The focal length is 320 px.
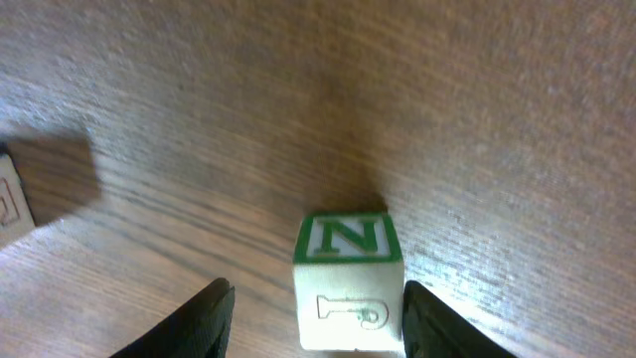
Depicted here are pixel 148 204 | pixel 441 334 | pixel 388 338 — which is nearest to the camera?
pixel 441 334

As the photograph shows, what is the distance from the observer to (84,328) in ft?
0.456

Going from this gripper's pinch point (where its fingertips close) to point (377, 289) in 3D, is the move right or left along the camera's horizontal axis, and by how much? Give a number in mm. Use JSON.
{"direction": "right", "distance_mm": 17}

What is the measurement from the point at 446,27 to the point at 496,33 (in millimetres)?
14

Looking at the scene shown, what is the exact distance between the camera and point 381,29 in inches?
3.55

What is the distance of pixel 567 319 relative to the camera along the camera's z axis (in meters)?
0.119

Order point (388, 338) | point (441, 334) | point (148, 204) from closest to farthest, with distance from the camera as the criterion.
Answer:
point (441, 334), point (388, 338), point (148, 204)

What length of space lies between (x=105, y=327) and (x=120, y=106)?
9.8 centimetres

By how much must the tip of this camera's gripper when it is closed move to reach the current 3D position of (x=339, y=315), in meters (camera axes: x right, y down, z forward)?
(0.007, 0.004, -0.004)

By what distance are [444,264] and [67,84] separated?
0.140m

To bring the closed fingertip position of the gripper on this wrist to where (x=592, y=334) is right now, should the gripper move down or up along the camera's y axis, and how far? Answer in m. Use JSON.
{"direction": "down", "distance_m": 0.024}

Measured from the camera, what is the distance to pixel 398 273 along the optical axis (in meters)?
0.087

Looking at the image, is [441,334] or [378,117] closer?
[441,334]

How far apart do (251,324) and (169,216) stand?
5.5 centimetres

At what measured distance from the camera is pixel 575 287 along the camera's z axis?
11.4 centimetres

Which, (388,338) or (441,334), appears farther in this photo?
(388,338)

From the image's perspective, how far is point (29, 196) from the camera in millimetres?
118

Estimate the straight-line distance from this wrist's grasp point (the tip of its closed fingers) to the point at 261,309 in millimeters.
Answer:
43

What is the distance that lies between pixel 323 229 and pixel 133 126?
0.232 ft

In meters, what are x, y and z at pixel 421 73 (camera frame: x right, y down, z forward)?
(0.031, -0.030, 0.093)

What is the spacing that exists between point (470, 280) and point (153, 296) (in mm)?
123

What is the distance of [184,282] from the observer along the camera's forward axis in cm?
12.6

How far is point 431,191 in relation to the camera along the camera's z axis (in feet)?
0.347

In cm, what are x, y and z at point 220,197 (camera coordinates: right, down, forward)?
(-3.3, 0.7, 11.2)

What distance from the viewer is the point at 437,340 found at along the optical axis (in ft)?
0.222

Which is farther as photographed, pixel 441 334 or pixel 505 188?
pixel 505 188

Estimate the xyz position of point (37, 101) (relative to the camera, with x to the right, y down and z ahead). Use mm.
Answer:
(-91, -25, 105)
